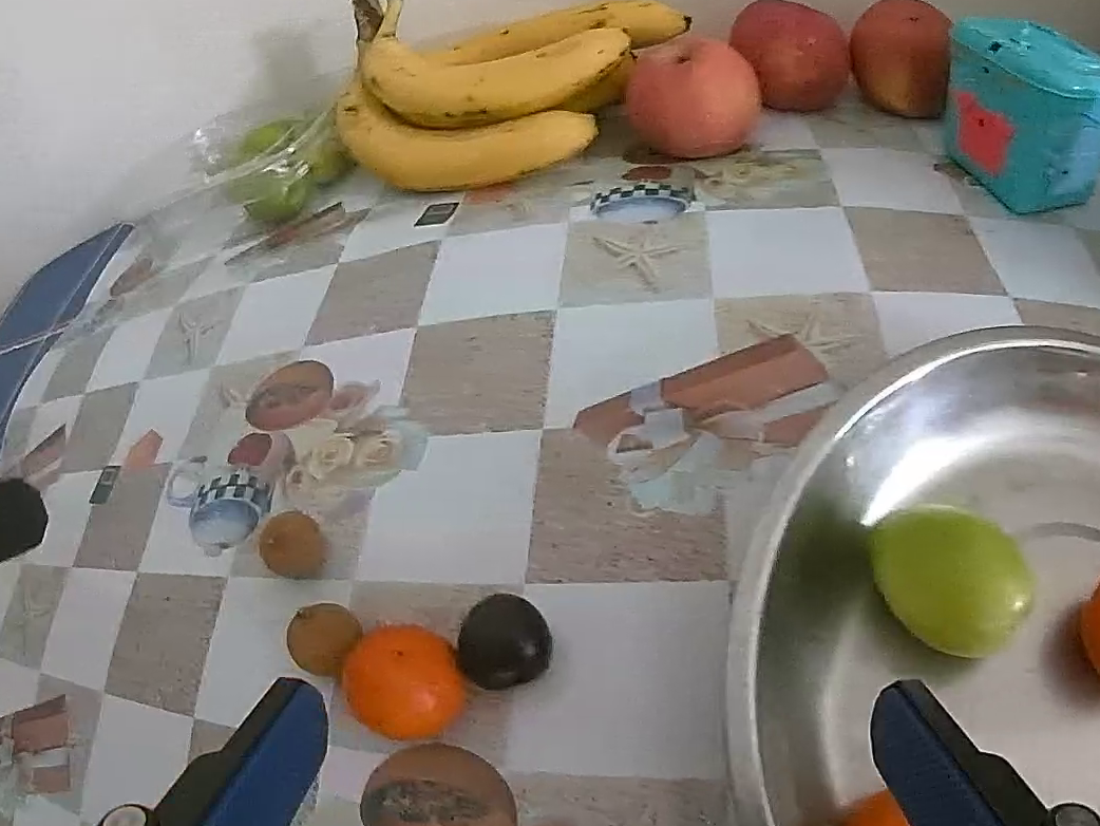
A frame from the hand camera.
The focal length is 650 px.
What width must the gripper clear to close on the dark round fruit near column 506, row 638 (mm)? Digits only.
28
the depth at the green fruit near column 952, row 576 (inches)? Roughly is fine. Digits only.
6
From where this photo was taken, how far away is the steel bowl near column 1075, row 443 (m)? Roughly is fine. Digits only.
0.19
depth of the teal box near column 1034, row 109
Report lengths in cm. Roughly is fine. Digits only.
20
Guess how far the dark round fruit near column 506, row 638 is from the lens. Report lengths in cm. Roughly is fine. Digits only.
18
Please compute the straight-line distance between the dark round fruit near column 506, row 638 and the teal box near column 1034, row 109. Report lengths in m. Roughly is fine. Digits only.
0.31
